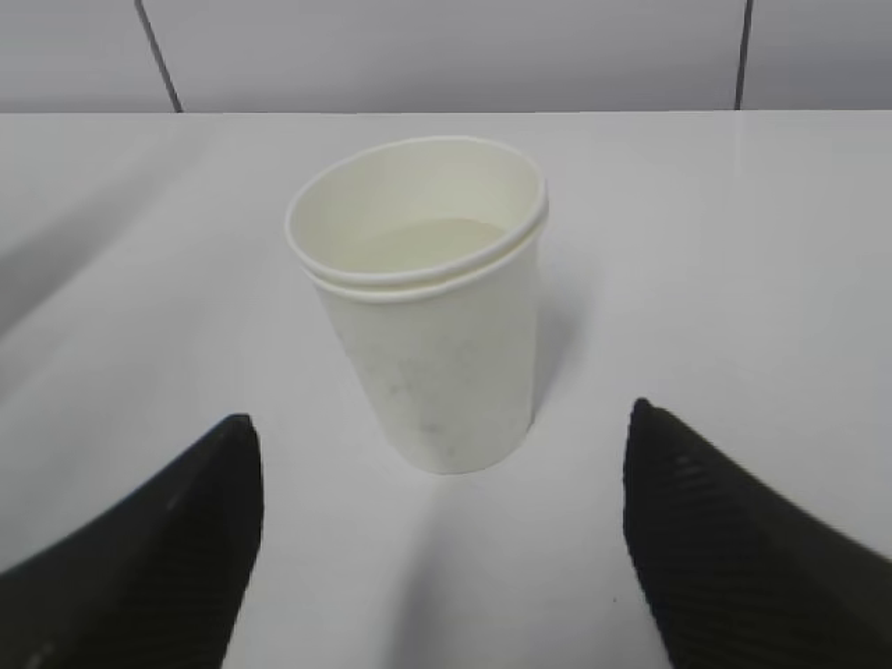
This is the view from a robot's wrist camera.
will need to grip the cup at (427, 300), how wide is it
=> Somewhere near 2.4 in.
What's the distance to the cup at (427, 300) from the camera position?
=> It's about 6.7 in away.
Can u tell how long the cup at (427, 300) is
=> Roughly 4.1 in.
